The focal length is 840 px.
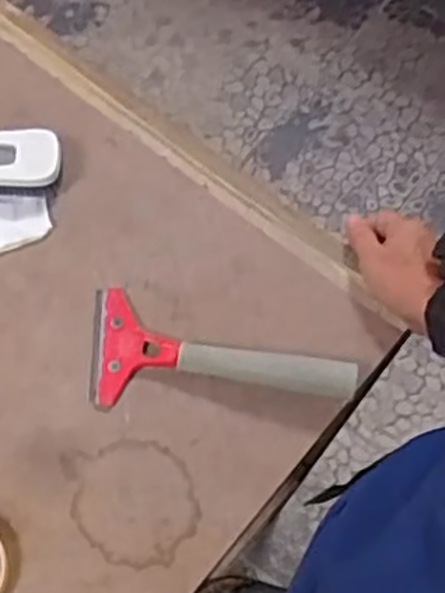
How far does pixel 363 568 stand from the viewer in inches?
12.70

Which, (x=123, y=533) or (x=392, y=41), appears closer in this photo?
(x=123, y=533)

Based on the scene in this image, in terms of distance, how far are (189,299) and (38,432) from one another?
165 millimetres

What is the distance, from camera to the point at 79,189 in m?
0.743

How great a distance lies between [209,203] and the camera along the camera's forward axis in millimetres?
744

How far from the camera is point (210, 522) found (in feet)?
2.043

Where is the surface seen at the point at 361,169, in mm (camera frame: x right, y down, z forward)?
(276, -248, 1765)

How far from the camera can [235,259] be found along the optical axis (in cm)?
71.7

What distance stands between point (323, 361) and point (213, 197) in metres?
0.183

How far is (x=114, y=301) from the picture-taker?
0.686 meters

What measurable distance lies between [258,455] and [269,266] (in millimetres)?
162

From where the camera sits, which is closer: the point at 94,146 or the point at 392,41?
the point at 94,146

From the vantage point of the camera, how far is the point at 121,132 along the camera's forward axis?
30.11 inches

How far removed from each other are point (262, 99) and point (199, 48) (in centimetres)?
18.2

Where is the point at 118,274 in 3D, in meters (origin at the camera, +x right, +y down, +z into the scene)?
(-0.087, -0.017, 0.705)

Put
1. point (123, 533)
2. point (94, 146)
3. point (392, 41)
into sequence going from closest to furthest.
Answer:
point (123, 533) → point (94, 146) → point (392, 41)

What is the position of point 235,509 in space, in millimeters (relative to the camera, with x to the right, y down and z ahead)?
(11, 163, 631)

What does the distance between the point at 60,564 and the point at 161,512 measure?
0.085m

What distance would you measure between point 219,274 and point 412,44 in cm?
137.4

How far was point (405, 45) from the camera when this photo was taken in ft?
6.275

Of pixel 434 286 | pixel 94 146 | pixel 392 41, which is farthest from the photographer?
pixel 392 41

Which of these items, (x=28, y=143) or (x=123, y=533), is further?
(x=28, y=143)

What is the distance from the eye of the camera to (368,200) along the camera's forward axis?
5.731ft
